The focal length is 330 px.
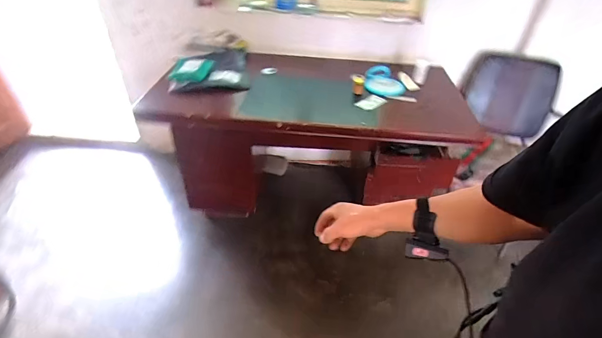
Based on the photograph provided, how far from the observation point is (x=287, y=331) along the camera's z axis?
1360mm

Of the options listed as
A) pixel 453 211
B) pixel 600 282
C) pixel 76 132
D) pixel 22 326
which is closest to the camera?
pixel 600 282

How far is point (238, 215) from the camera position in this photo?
178.1 centimetres

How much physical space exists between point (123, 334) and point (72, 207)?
103.9 centimetres

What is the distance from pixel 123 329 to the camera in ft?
4.369

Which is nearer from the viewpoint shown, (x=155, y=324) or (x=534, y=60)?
(x=155, y=324)

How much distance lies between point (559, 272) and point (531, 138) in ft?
5.514

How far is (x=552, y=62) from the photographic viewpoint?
1501mm

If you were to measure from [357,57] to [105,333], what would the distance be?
169.8cm

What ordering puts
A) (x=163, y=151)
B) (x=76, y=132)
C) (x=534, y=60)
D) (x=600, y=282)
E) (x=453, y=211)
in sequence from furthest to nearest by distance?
(x=76, y=132) → (x=163, y=151) → (x=534, y=60) → (x=453, y=211) → (x=600, y=282)

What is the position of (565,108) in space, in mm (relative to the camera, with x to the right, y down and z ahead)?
(1279, -292, 1547)

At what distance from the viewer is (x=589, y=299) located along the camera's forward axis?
231 mm

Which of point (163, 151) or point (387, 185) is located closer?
point (387, 185)

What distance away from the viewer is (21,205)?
1768 millimetres

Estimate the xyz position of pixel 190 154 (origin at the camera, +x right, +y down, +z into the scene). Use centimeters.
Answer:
(-48.2, -6.3, 143.6)

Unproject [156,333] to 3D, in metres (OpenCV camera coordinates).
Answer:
(-0.578, 0.659, 1.328)

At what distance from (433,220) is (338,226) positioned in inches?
6.41

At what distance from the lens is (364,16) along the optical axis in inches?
64.38

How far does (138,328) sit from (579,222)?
4.976 ft

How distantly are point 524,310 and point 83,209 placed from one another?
232.3cm

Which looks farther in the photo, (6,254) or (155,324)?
(6,254)

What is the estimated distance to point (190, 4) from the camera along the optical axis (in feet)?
5.623

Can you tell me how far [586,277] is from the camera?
236 millimetres
